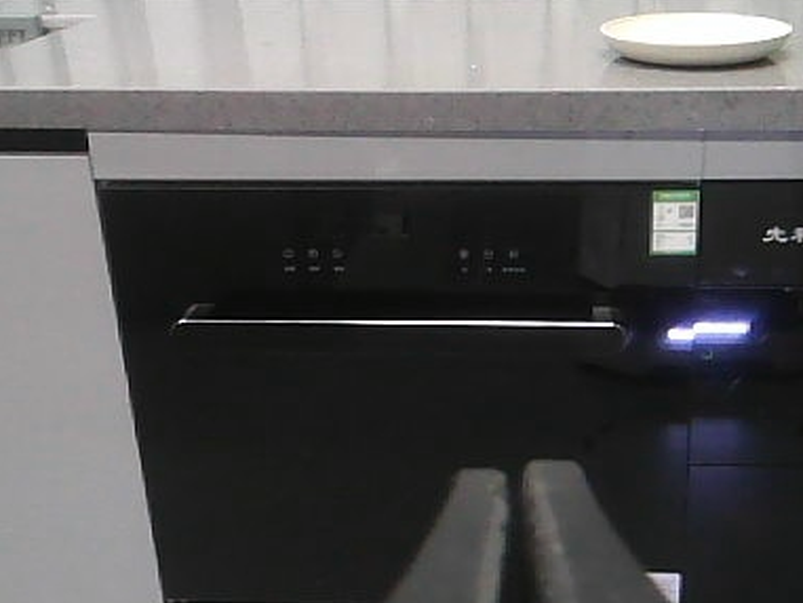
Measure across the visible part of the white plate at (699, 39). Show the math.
True span ≈ 17.6 cm
Edges: (605, 39), (787, 39)
Apparent span = 787 - 605 = 182 px
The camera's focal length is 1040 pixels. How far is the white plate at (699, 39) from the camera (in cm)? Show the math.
Depth = focal length × true span / apparent span = 1040 × 17.6 / 182 = 100.6 cm
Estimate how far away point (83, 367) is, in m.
1.079
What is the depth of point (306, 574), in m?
1.170
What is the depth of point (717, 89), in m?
0.942
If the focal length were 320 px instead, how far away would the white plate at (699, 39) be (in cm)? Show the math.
Depth = focal length × true span / apparent span = 320 × 17.6 / 182 = 30.9 cm
